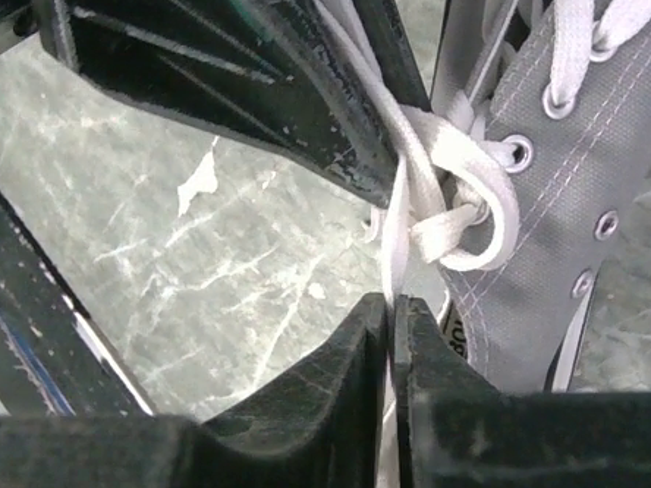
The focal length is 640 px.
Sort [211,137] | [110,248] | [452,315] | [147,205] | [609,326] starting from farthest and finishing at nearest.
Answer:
[110,248] → [147,205] → [211,137] → [609,326] → [452,315]

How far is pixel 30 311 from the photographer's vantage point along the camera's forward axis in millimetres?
426

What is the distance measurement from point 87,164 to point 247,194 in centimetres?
12.0

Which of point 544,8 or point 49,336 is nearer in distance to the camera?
point 544,8

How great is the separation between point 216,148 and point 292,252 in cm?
6.2

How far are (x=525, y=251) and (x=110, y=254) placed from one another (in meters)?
0.269

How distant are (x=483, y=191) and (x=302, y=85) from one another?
0.045m

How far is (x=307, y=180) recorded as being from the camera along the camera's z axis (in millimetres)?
269

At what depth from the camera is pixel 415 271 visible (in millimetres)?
154

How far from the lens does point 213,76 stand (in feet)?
0.499

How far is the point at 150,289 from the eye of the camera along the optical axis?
347mm

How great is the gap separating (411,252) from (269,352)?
16.6 centimetres

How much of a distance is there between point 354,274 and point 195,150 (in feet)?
0.338

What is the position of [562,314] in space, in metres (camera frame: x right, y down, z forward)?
(0.062, 0.019, 0.160)

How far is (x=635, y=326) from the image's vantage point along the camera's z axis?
19.2 centimetres

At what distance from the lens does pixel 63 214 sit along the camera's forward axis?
388mm

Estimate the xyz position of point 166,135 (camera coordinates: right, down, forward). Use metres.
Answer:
(-0.075, -0.053, 0.320)

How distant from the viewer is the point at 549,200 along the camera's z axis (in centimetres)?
14.9

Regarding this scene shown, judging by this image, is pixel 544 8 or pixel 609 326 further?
pixel 609 326

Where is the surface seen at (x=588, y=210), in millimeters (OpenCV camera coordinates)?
(65, -8, 150)

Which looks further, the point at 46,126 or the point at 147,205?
the point at 46,126

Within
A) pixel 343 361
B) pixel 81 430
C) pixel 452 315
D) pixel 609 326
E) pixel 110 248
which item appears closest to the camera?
pixel 81 430

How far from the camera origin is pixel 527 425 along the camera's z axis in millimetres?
33
